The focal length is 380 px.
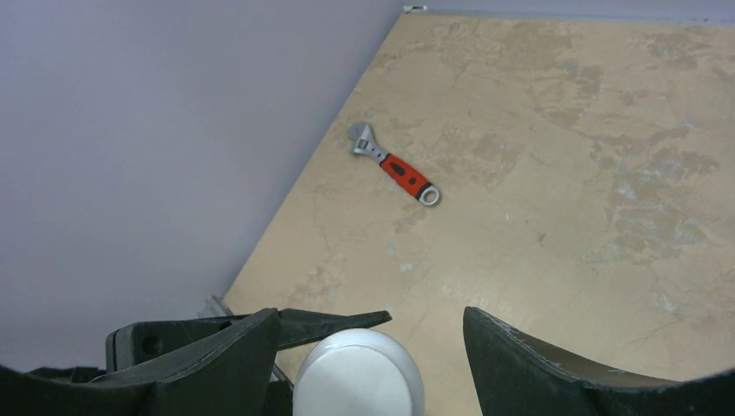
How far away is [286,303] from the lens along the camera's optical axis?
658mm

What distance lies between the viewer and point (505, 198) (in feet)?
1.707

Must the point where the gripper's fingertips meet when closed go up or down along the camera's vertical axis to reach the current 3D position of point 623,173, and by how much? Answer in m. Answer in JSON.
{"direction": "up", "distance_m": 0.083}

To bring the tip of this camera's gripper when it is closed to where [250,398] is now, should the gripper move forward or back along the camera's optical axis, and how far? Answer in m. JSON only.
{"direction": "back", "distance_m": 0.037}

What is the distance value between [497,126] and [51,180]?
643mm

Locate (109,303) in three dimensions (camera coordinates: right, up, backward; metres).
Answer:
(-0.446, -0.153, -0.628)

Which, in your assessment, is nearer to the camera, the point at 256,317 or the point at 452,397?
the point at 256,317

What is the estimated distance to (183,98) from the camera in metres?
0.590

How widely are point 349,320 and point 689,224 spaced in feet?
1.342

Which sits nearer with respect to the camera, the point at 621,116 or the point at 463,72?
the point at 621,116

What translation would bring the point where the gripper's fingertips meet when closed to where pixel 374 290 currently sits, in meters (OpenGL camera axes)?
(0.003, -0.083, -0.429)

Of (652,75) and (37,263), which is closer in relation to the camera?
(652,75)

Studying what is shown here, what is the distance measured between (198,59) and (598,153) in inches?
23.43

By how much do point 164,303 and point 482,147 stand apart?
629 millimetres

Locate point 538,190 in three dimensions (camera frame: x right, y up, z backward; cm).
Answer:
(21.9, 3.0, -50.0)

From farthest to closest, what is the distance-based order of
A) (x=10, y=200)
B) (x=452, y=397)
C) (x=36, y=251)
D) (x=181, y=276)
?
(x=181, y=276), (x=36, y=251), (x=10, y=200), (x=452, y=397)

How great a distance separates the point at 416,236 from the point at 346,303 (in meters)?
0.154

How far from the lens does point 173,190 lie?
0.632 metres

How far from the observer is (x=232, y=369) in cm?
9.6

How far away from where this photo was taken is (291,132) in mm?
745

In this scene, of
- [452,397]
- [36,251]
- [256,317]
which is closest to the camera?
[256,317]

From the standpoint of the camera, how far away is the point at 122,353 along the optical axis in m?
0.153

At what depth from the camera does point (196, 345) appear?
9.5 centimetres

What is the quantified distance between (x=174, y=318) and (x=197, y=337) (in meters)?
0.642

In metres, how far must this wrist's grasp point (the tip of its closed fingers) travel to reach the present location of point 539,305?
0.369

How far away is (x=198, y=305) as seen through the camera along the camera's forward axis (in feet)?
2.445

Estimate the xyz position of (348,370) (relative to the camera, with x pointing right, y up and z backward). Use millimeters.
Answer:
(-8, -51, -122)
